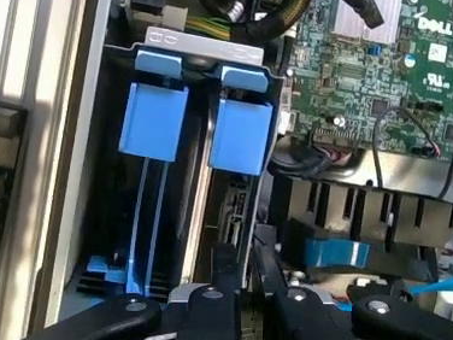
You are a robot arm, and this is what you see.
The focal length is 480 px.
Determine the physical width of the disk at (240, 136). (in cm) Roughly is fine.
2 centimeters

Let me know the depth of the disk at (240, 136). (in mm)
175 millimeters

